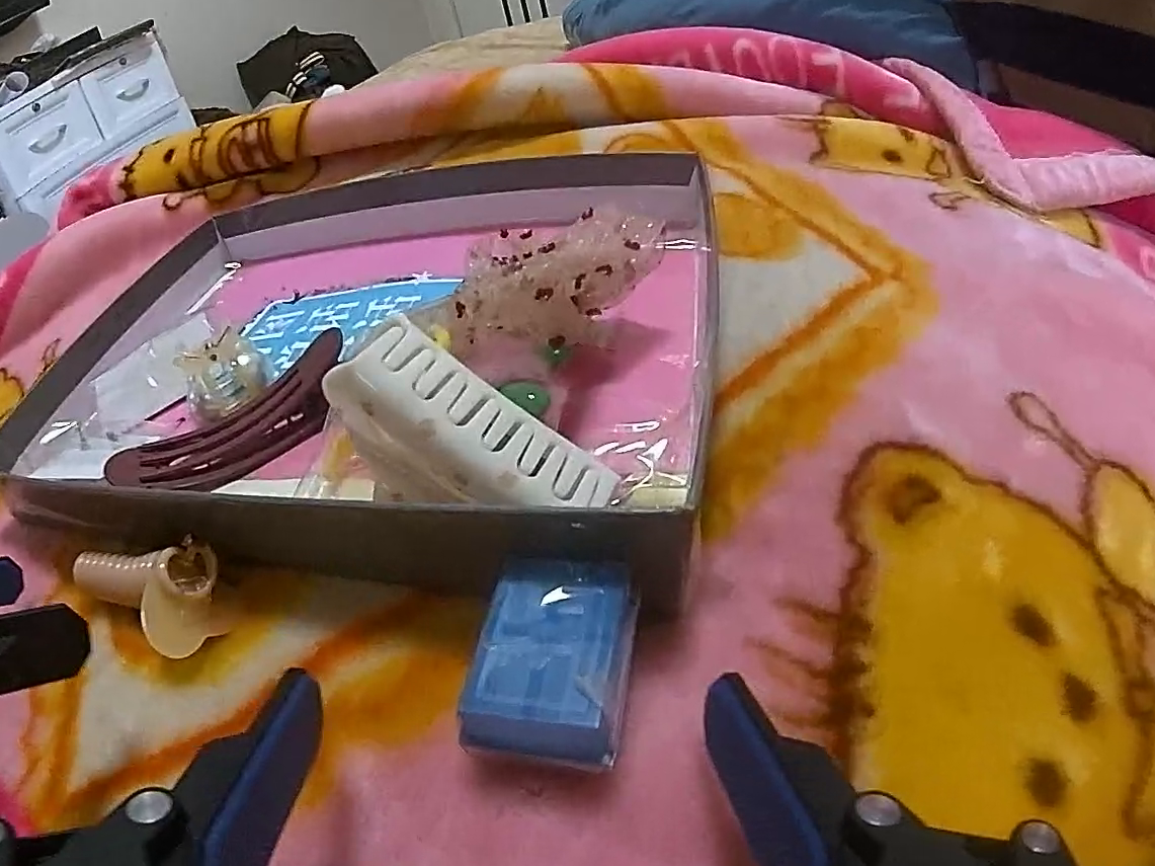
### Identify whichever of the shallow grey box seen at [447, 548] and the small blue box seen at [549, 677] lies farther from the camera.
shallow grey box

### Determine whether the small blue box seen at [549, 677] is wider than 6.5cm. Return a boolean.
false

### For this image, determine the depth of the pink cartoon-bear blanket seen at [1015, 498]. Report lengths in cm.
14.1

